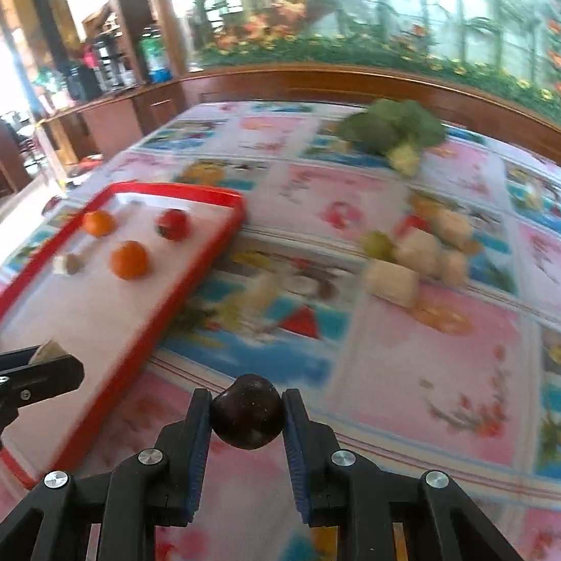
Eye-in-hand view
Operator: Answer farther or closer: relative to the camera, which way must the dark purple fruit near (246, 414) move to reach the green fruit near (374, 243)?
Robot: Farther
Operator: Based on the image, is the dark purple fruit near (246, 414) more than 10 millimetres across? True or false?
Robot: True
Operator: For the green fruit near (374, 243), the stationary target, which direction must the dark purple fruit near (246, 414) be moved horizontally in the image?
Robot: Right
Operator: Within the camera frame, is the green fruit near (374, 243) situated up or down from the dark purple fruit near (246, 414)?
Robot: Up
